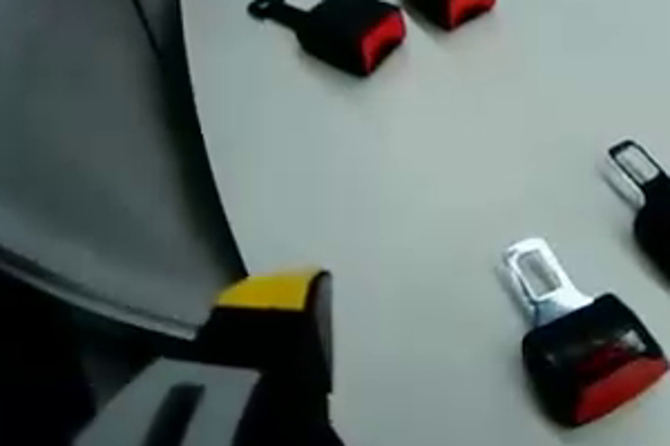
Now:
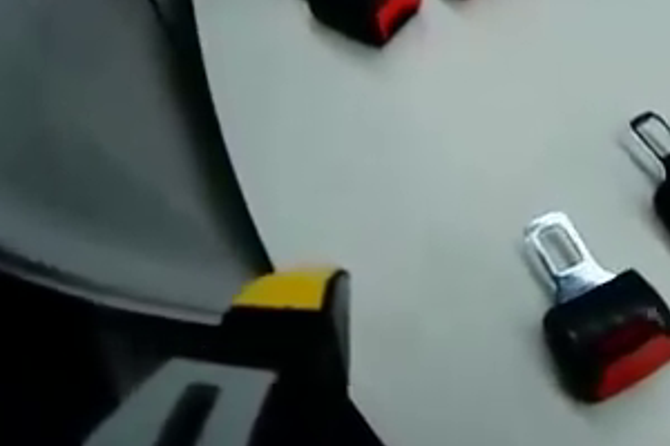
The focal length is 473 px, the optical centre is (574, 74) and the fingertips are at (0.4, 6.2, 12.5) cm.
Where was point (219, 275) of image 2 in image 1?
[199, 290]
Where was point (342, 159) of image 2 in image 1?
[325, 183]
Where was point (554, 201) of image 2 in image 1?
[533, 228]
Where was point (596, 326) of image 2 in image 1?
[575, 350]
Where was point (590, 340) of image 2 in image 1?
[569, 363]
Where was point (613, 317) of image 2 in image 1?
[592, 341]
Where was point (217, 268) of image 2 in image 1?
[197, 283]
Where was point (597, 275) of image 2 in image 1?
[575, 299]
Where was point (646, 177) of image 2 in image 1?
[625, 204]
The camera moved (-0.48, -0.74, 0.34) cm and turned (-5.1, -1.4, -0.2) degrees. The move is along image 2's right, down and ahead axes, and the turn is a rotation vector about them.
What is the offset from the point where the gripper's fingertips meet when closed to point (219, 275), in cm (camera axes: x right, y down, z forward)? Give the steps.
Same point in image 1: (199, 290)
Lens distortion: too large to triangulate
Estimated depth ≈ 15.8 cm
Right of the camera ≈ -16.4 cm
Down from the camera ≈ 9.3 cm
From the fingertips = (right, down, depth) − fingertips = (-16.4, 9.3, 15.8) − (0.4, 6.2, 12.5) = (-16.8, 3.1, 3.3) cm
If I closed now, would that point be between the fingertips? no
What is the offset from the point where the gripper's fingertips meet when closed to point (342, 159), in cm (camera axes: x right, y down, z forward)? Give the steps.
Same point in image 1: (325, 183)
Lens distortion: too large to triangulate
Estimated depth ≈ 23.1 cm
Right of the camera ≈ -12.5 cm
Down from the camera ≈ 4.6 cm
From the fingertips = (right, down, depth) − fingertips = (-12.5, 4.6, 23.1) − (0.4, 6.2, 12.5) = (-12.9, -1.6, 10.6) cm
If I closed now, would that point be between the fingertips? no
